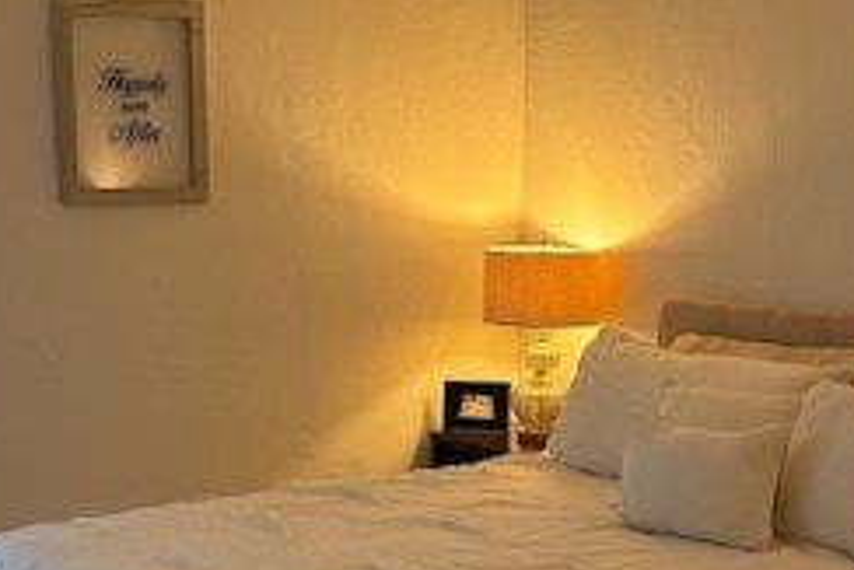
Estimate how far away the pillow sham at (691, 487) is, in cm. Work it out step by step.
Opposite edges: (619, 486), (777, 486)
Actual span: about 33.8 cm
Apparent span = 777 - 619 = 158 px
Focal length: about 1630 px
Depth = focal length * actual span / apparent span = 1630 * 33.8 / 158 = 348.7 cm
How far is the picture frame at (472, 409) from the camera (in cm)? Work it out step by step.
Opposite edges: (442, 405), (511, 405)
Actual span: about 21.4 cm
Apparent span = 511 - 442 = 69 px
Depth = focal length * actual span / apparent span = 1630 * 21.4 / 69 = 505.5 cm
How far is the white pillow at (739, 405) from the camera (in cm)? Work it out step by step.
Opposite edges: (659, 404), (798, 416)
Actual span: about 30.8 cm
Apparent span = sqrt((798 - 659)^2 + (416 - 404)^2) = 140 px
Depth = focal length * actual span / apparent span = 1630 * 30.8 / 140 = 358.6 cm
